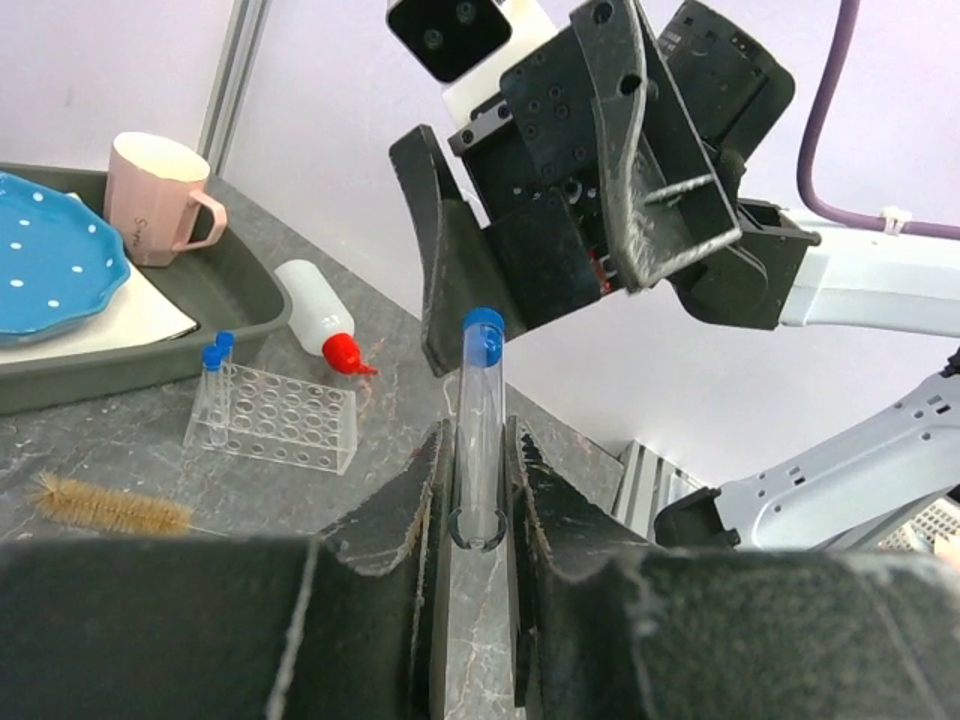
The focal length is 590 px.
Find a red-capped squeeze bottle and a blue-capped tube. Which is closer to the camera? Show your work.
Red-capped squeeze bottle: at (321, 323), depth ≈ 59.6 cm
Blue-capped tube: at (477, 518), depth ≈ 12.4 cm
Compare the depths: 12.4 < 59.6
Closer: blue-capped tube
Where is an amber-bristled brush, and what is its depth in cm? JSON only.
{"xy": [68, 501], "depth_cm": 36.4}
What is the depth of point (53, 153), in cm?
64.2
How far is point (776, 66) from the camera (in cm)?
27.1
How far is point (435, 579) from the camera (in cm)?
8.1
